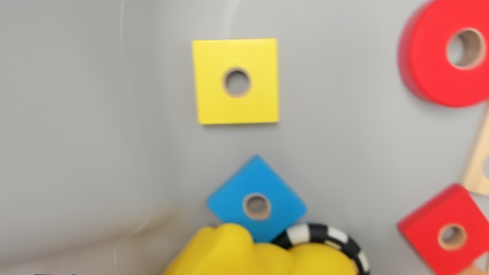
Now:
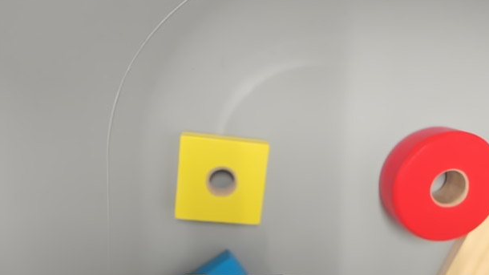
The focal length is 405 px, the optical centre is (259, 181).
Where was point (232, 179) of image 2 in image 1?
[246, 79]
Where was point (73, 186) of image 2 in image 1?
[106, 112]
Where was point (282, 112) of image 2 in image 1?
[284, 6]
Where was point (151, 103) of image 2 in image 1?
[160, 19]
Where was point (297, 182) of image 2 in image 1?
[311, 75]
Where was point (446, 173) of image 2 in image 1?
[460, 35]
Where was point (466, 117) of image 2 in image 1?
out of view
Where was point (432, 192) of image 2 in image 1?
[450, 58]
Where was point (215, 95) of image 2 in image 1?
[217, 1]
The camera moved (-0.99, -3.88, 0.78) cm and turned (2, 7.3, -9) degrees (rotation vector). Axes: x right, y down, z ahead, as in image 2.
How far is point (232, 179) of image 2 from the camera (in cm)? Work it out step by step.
In image 1: (246, 79)
Lens distortion: small
Corrected for the turn = (246, 79) rotated by (-2, -7.3, 9) degrees = (210, 88)
Parallax in y = 88 - 179 = -91 px
Pixels from centre = 88 - 181 = -93 px
Depth = (focal length * move down - pixels from centre * move ahead) / parallax = (405 * (-3.88) - (-93) * 0.78) / (-91) = (-1571.4 - (-72.54)) / (-91) = -1498.86 / (-91) = 16.5 cm
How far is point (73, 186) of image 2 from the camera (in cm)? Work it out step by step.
In image 1: (106, 112)
Lens distortion: small
Corrected for the turn = (106, 112) rotated by (-2, -7.3, 9) degrees = (58, 95)
Parallax in y = 95 - 186 = -91 px
Pixels from centre = 95 - 181 = -86 px
Depth = (focal length * move down - pixels from centre * move ahead) / parallax = (405 * (-3.88) - (-86) * 0.78) / (-91) = (-1571.4 - (-67.08)) / (-91) = -1504.32 / (-91) = 16.5 cm
